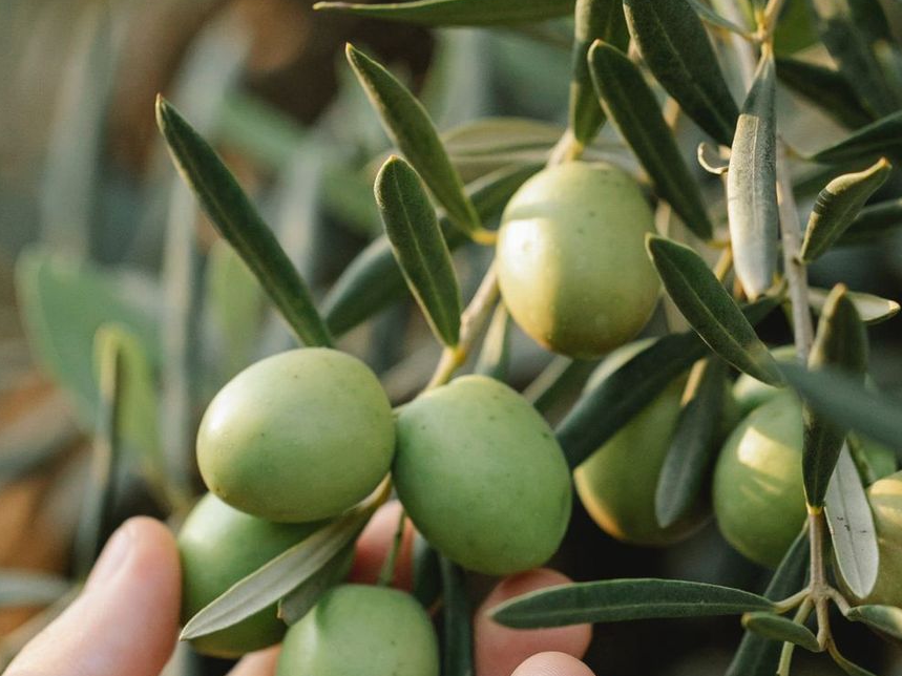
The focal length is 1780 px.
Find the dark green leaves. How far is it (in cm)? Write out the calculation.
Position in the image: (624, 601)
Endpoints: (490, 614), (764, 598)
Span in the image = sqrt((764 - 490)^2 + (614 - 598)^2) = 274 px
True span: about 3.5 cm
Depth = focal length * true span / span in the image = 1780 * 3.5 / 274 = 22.7 cm
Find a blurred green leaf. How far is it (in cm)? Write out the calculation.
Position in the image: (240, 226)
Endpoints: (158, 99), (323, 344)
Span in the image = sqrt((323 - 158)^2 + (344 - 99)^2) = 295 px
True span: about 4.3 cm
Depth = focal length * true span / span in the image = 1780 * 4.3 / 295 = 25.9 cm
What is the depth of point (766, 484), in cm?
23.1
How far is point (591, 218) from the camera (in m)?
0.231
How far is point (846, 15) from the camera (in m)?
0.244
